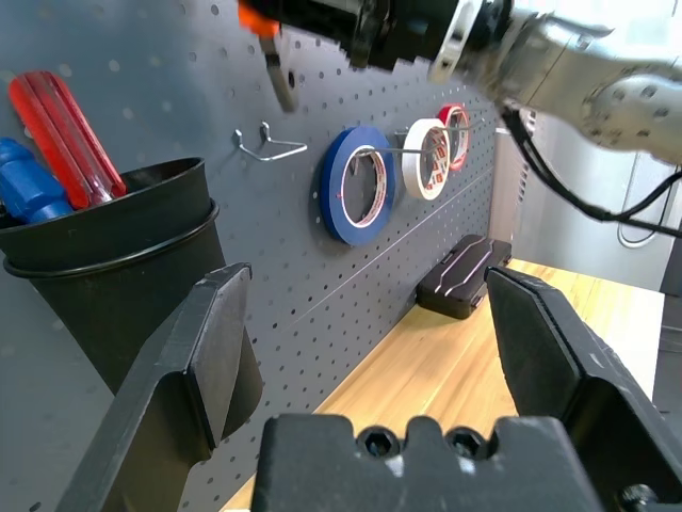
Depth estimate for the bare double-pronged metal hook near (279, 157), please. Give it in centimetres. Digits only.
33.0
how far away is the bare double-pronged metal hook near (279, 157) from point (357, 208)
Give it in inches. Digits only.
5.1
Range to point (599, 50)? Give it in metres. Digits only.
0.203
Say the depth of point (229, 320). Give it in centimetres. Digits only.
10.6
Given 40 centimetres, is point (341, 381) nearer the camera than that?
no
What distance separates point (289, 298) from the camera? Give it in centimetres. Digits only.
38.2
